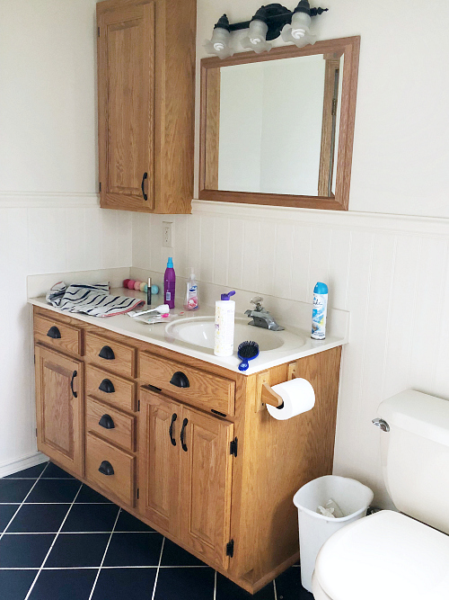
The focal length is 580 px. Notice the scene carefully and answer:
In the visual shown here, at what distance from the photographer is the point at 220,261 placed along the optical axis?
8.23 feet

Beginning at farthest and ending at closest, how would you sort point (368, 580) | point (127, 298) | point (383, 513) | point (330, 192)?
point (127, 298), point (330, 192), point (383, 513), point (368, 580)

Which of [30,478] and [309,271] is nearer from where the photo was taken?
[309,271]

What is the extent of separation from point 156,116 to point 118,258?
0.82 metres

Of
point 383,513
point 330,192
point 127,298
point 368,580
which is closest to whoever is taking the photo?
point 368,580

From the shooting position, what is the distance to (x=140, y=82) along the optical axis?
241cm

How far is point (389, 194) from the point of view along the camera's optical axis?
1.92 m

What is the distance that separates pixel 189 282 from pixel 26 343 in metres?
0.84

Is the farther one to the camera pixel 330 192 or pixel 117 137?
pixel 117 137

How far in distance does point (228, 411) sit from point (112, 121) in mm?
1454

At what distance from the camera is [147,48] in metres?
2.35

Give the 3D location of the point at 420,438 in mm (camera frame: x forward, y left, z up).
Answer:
(1694, -569, -401)

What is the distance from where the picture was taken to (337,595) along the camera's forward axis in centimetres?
138

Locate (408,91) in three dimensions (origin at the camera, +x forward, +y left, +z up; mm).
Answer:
(1831, -576, 653)

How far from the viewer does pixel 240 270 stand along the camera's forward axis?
7.97ft

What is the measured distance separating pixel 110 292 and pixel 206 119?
3.06ft

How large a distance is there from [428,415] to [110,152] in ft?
5.73

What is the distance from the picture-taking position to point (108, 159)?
2.65 metres

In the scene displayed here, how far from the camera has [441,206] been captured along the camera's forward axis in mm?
1796

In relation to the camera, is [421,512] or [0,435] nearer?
[421,512]

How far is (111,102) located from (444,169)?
1.48m

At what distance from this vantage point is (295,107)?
2111 mm

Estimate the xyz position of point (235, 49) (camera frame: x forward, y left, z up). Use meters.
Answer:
(2.28, -0.04, 0.98)
